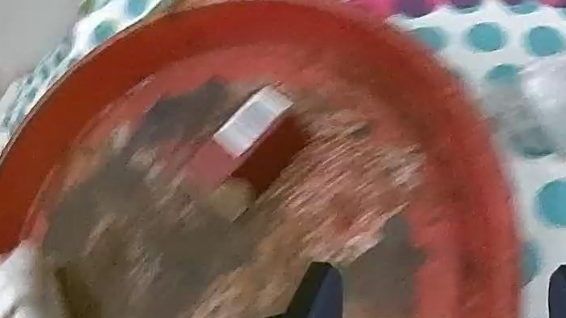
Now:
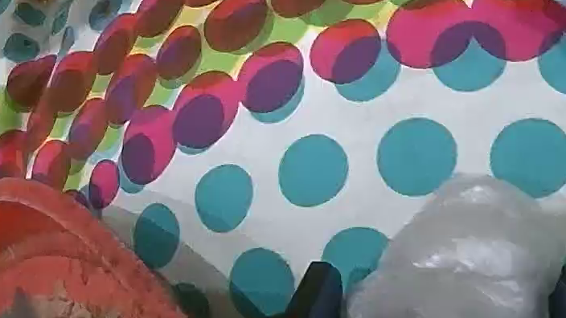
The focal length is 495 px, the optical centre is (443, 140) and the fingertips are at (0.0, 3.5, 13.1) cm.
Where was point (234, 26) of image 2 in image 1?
out of view
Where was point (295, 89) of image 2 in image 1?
[478, 2]
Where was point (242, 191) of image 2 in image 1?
[439, 40]
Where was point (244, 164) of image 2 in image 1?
[442, 28]
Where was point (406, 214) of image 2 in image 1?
[536, 63]
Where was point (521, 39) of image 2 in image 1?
out of view
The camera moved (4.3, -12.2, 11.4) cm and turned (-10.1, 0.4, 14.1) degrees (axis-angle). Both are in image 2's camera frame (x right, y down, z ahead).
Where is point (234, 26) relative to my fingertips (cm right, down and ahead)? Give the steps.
Match in image 1: out of view, so can't triangulate
Estimated depth ≈ 18.2 cm
Right of the camera ≈ -8.4 cm
Down from the camera ≈ -4.6 cm
Offset = (right, down, depth) − fingertips = (-8.4, -4.6, 18.2) − (0.0, 3.5, 13.1) = (-8.4, -8.1, 5.1) cm
Is that point where the fingertips would close? no
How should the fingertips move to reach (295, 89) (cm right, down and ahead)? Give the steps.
Match in image 1: (478, 2)
Lens distortion: small
With the camera's turn undone = (478, 2) rotated by (10.1, -0.4, -14.1) degrees = (429, -101)
Parallax in y = -101 − 89 = -190 px
Pixels from centre = -101 − 140 = -241 px
Depth = (focal length × move down − pixels from centre × move ahead) ÷ parallax = (495 × (-12.2) − (-241) × 11.4) ÷ (-190) = (-6039 − (-2747.4)) ÷ (-190) = -3291.6 ÷ (-190) = 17.3 cm
Right of the camera ≈ -5.4 cm
Down from the camera ≈ -1.9 cm
Offset = (right, down, depth) − fingertips = (-5.4, -1.9, 17.3) − (0.0, 3.5, 13.1) = (-5.4, -5.4, 4.2) cm
Is that point where the fingertips would close? no
